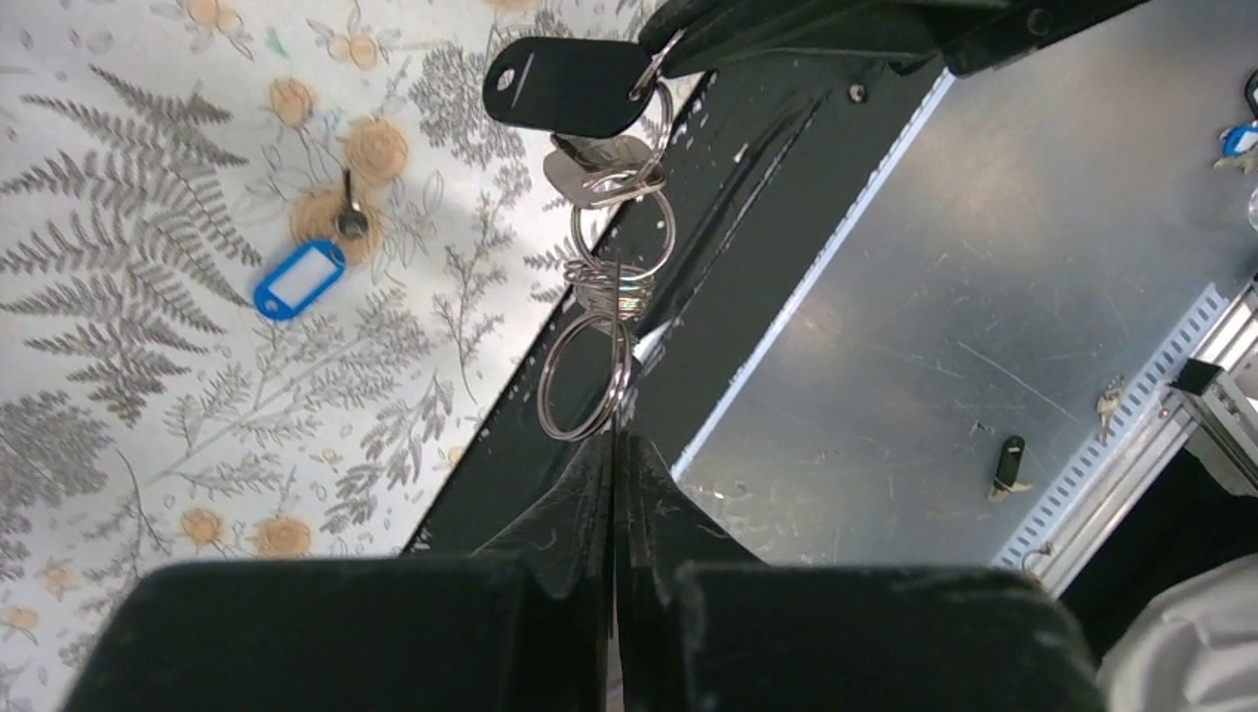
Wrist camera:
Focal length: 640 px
estimated width of the key at pixel 561,80: 2.0 cm
distance camera to the blue tag at pixel 312,267: 30.0 cm
est. length of the blue tag at pixel 312,267: 4.9 cm
the key at pixel 561,80 depth: 14.0 cm
